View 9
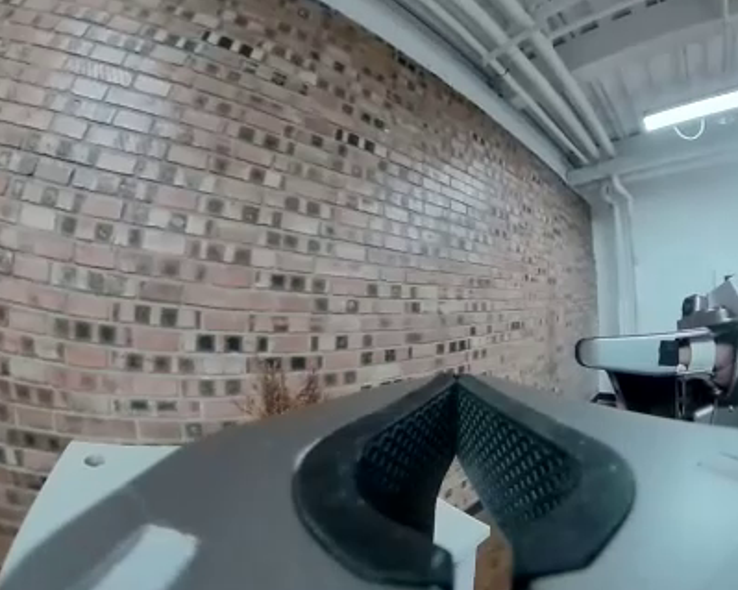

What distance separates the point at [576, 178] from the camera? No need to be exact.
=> 2.0 metres.
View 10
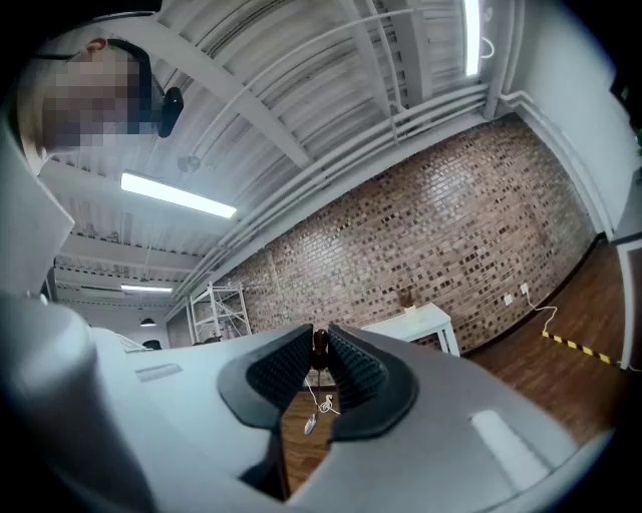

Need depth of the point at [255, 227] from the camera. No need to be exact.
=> 2.3 metres.
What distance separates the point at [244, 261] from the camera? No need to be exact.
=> 2.8 metres.
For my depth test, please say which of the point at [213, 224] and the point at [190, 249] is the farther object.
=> The point at [190, 249].
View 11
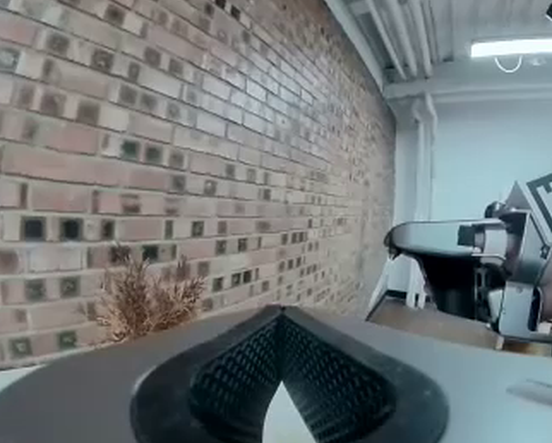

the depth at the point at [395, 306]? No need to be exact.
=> 2.8 metres.
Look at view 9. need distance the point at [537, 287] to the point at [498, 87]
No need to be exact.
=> 1.5 metres.
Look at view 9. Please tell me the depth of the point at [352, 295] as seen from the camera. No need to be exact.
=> 1.0 metres.
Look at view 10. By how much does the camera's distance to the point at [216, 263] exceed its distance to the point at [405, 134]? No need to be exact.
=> 1.4 metres.
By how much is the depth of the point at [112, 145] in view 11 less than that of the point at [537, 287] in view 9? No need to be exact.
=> 1.2 metres.
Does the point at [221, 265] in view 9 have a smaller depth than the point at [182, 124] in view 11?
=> No.
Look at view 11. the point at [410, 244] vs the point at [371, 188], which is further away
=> The point at [371, 188].
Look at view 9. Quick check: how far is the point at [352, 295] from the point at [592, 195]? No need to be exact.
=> 3.0 metres.
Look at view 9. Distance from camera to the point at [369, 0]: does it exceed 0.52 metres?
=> Yes.
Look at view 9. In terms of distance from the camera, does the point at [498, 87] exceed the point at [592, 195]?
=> No.
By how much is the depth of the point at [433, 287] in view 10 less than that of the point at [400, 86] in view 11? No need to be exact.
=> 1.1 metres.
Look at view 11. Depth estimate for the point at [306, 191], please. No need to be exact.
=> 1.2 metres.
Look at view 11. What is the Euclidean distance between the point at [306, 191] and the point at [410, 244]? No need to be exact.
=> 1.0 metres.
